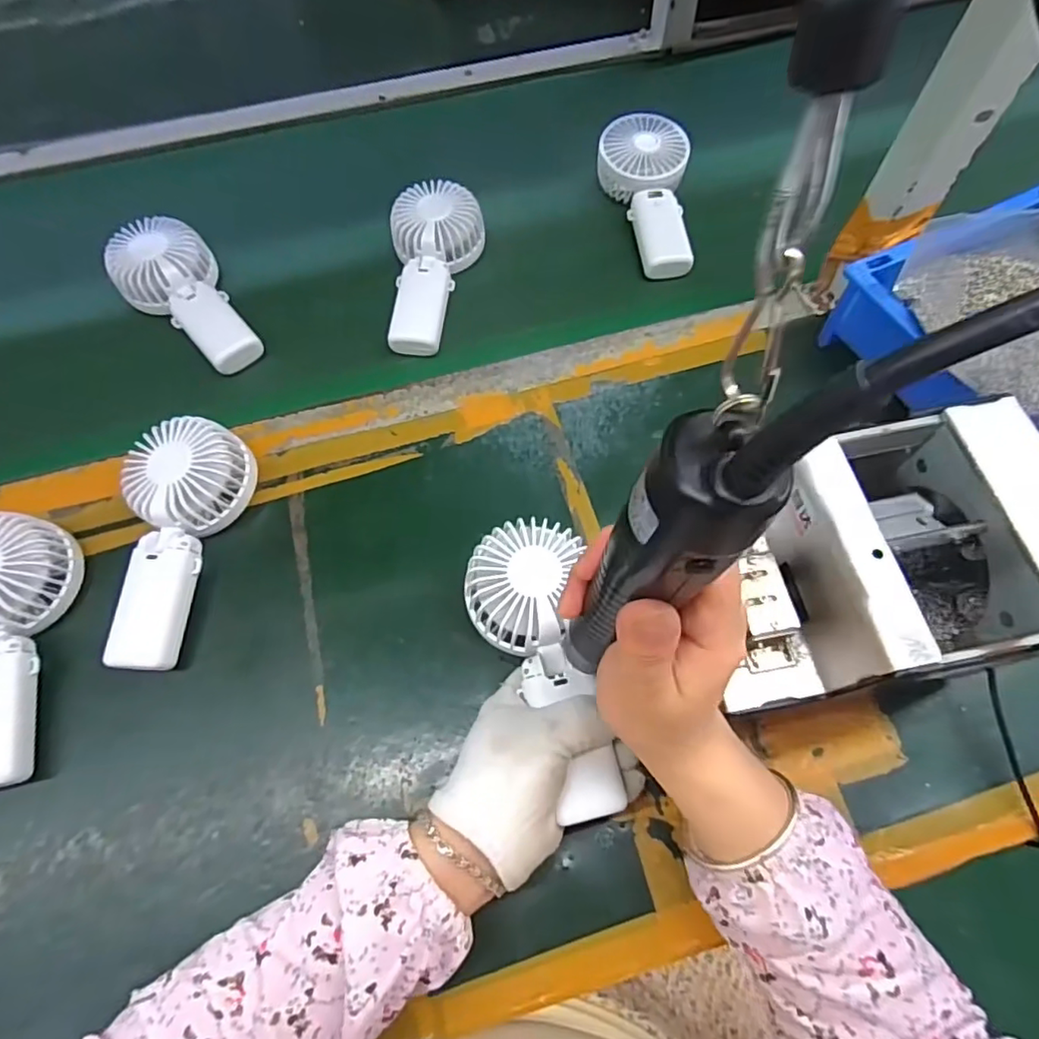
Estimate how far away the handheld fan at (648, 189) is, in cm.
56.2
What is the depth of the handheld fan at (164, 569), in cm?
42.5
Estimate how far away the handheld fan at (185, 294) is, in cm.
52.8
